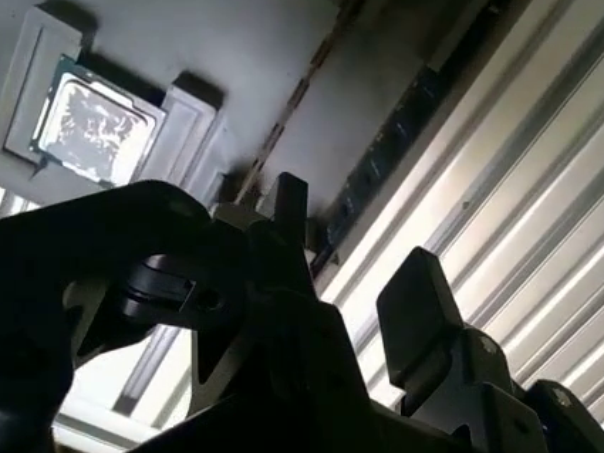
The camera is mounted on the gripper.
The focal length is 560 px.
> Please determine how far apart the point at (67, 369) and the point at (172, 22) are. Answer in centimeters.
Around 14.9cm
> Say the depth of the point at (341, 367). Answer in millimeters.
Around 83mm
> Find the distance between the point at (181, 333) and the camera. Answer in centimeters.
Around 25.9cm
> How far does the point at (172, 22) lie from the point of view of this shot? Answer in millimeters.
Around 190mm
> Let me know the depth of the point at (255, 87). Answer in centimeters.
Around 19.9cm
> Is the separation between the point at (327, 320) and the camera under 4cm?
No
